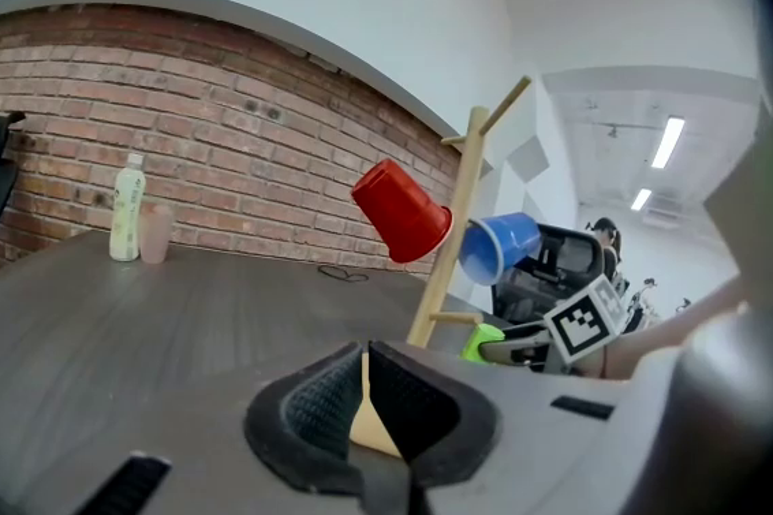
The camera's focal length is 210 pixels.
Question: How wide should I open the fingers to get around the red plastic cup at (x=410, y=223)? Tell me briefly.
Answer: The red plastic cup at (x=410, y=223) measures 5.0 cm across.

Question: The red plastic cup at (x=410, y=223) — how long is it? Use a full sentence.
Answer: In the real world, the longest dimension of the red plastic cup at (x=410, y=223) is about 8.3 cm.

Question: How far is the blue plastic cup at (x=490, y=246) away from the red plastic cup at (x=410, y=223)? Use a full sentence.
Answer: The Euclidean distance from the blue plastic cup at (x=490, y=246) to the red plastic cup at (x=410, y=223) measures 8.1 cm.

